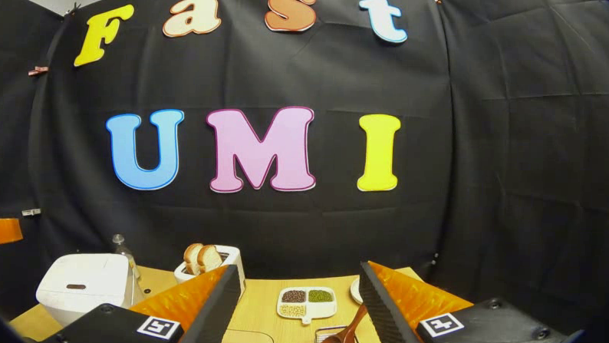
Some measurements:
> i need the depth for pixel (407, 145)
Reply in plain English.
Pixel (407, 145) sits about 34.3 inches away.
> So how far away from us is pixel (225, 16) in this picture? Reply in plain English.
Around 28.5 inches.
> What depth would a depth sensor at the camera report for pixel (245, 91)? Reply in plain English.
About 30.4 inches.
> Pixel (199, 109) — depth? Reply in plain English.
Approximately 29.7 inches.
> How far is pixel (475, 34) from where the picture was taken? Reply in plain English.
The camera is 28.0 inches from pixel (475, 34).
> Please determine whether pixel (158, 308) is closer to the camera than pixel (286, 218).
yes
